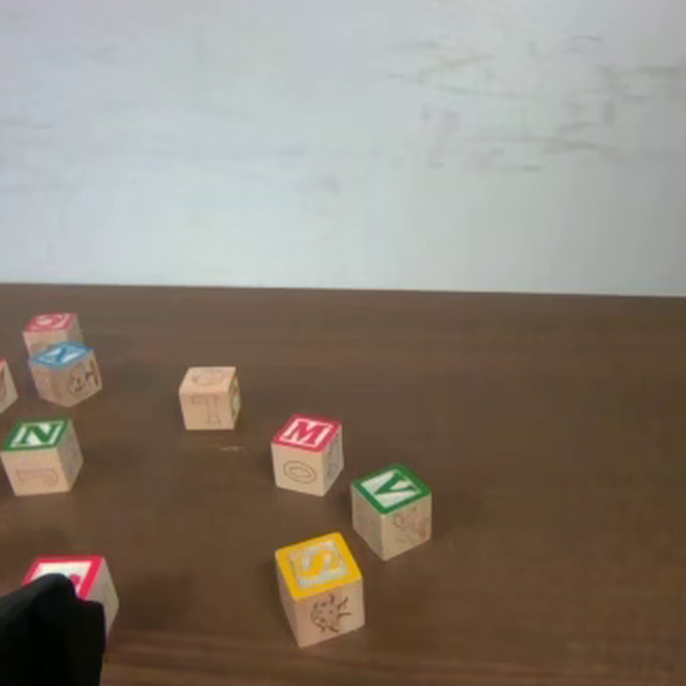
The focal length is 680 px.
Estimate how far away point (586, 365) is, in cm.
51.1
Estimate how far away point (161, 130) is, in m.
0.57
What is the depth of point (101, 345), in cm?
53.0
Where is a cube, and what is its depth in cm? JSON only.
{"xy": [40, 447], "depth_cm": 36.7}
